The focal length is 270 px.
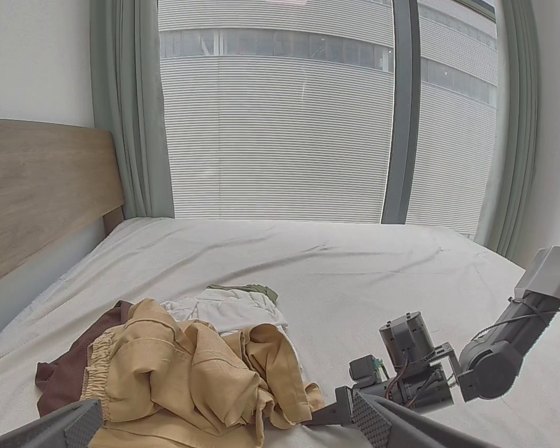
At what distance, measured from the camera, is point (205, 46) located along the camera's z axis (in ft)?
4.344

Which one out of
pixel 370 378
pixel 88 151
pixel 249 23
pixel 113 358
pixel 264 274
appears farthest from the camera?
pixel 249 23

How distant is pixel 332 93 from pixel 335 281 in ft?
3.895

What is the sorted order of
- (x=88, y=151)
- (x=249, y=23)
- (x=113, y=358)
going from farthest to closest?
(x=249, y=23) → (x=88, y=151) → (x=113, y=358)

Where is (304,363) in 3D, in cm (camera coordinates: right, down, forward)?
(5.2, 25.1, 45.3)

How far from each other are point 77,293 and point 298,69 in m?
1.521

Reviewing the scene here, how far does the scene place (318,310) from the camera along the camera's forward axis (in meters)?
0.632

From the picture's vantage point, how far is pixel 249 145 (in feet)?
4.899

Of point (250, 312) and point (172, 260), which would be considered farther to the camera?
point (172, 260)

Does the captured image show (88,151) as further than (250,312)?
Yes

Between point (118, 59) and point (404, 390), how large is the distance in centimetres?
157.1

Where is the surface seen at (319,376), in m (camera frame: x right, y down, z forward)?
(0.079, 0.262, 0.427)

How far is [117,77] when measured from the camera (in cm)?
109.7

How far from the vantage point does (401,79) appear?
1523 millimetres

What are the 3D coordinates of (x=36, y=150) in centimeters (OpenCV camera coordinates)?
(-70.3, -25.3, 59.1)

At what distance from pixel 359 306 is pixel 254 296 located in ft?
0.907

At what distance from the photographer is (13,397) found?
23.1 centimetres

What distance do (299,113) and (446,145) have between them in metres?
0.956

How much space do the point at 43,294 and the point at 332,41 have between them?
1.813 meters

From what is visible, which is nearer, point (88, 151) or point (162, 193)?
point (88, 151)

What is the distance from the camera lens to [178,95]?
1.355 metres

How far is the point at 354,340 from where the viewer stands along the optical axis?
21.06 inches

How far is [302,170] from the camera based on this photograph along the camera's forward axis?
1582 mm
